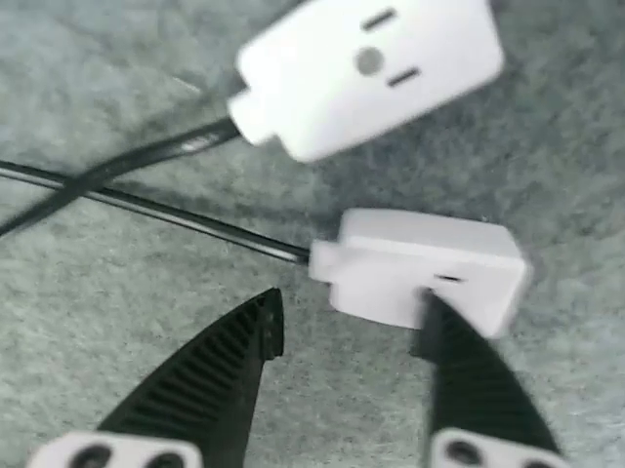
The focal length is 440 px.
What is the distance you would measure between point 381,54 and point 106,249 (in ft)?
0.36

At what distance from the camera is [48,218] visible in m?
0.14

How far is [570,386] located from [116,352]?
172mm

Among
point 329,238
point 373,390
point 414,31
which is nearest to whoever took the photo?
point 414,31

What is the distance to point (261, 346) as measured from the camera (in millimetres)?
115

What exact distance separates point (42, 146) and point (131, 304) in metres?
0.06

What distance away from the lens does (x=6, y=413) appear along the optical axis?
0.21 metres

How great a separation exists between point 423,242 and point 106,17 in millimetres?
98

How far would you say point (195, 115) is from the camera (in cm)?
12.2

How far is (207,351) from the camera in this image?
0.329 ft

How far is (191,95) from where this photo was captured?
4.68 inches

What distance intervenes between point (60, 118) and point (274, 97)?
2.76 inches

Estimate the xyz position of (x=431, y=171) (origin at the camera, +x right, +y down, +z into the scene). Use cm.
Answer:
(3.1, -1.8, 12.4)

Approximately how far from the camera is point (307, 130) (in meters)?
0.10

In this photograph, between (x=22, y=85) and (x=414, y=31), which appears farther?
(x=22, y=85)

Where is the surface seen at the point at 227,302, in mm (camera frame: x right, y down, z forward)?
(-34, 24, 155)

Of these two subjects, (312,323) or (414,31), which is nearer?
(414,31)

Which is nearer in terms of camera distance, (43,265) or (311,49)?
(311,49)

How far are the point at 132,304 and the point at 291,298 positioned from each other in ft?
0.19

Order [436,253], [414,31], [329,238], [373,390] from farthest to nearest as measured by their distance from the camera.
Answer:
[373,390]
[329,238]
[436,253]
[414,31]

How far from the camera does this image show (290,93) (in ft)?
0.32

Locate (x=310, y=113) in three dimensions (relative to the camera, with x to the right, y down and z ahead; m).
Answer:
(-0.003, -0.027, 0.099)

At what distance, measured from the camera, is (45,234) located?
0.488ft
